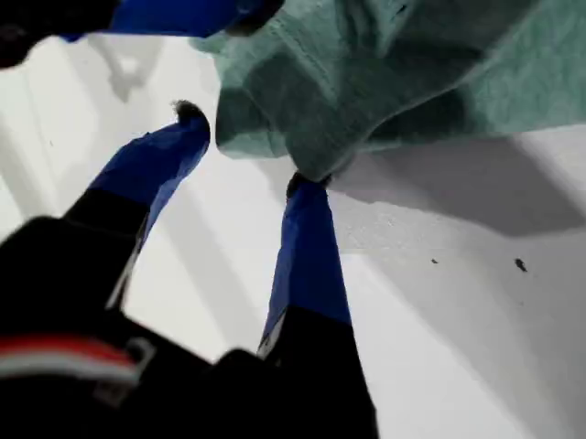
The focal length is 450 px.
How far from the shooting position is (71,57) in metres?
0.25

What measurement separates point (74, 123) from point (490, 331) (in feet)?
0.82

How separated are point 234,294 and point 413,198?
12.4 centimetres

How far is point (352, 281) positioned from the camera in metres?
0.18

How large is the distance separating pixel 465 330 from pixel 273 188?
92mm

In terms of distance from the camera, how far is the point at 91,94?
24.9 cm

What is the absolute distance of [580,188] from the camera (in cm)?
11.8

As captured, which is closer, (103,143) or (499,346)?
(499,346)

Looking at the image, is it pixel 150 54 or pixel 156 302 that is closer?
pixel 150 54

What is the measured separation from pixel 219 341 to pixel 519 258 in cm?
18.5

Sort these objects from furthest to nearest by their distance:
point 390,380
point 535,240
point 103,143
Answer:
1. point 103,143
2. point 390,380
3. point 535,240

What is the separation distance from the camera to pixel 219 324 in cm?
26.2

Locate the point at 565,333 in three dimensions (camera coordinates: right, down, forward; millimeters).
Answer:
(83, 34, 136)

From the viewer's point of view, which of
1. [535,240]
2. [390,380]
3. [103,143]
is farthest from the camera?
[103,143]

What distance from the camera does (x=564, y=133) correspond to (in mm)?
116

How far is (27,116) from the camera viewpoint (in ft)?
1.02

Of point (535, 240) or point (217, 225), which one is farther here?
point (217, 225)

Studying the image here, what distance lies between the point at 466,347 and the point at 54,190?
298 mm

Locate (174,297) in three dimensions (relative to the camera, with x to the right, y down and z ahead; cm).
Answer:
(-7.3, 4.9, 28.4)

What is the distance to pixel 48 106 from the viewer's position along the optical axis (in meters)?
0.28

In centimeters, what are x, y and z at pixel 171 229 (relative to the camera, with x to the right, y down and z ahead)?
(-6.7, 0.5, 25.4)

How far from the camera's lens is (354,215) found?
16.9 centimetres

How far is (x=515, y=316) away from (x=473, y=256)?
2.3 cm
